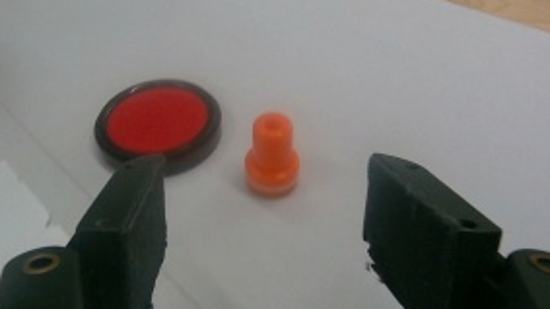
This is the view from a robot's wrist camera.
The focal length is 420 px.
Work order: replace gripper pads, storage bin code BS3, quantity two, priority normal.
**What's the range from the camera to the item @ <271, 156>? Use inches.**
7.5 in

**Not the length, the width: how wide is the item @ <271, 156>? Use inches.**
1.0 in

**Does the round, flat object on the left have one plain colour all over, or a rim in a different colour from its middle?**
It has a dark rim around a differently coloured, plain middle.

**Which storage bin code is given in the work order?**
BS3

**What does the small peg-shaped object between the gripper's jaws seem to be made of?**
It seems to be made of plastic.

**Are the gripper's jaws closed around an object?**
No, they are open.

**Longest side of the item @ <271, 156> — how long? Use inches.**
1.6 in

